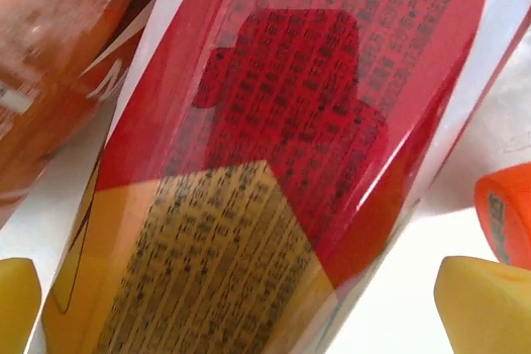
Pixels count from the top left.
Query: To aim straight at the red-label bottle located at x=320, y=87, how far up or down in the gripper frame should the gripper travel?
A: up: 0.051 metres
B: down: 0.051 metres
Result: A
Query: How far should the hand move laterally to line up with the red-label bottle located at x=320, y=87 in m?
Result: Right: 0.013 metres.
